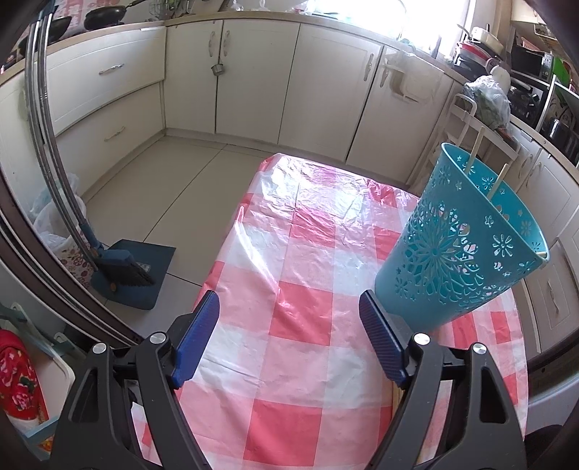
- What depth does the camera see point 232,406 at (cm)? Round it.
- around 13 centimeters
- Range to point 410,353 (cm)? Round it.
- around 7 centimeters
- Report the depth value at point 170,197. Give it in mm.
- around 855 millimeters
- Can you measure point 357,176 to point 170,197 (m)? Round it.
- around 0.80 meters
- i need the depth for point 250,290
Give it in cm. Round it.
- around 20 centimeters
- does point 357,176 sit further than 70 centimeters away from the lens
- no
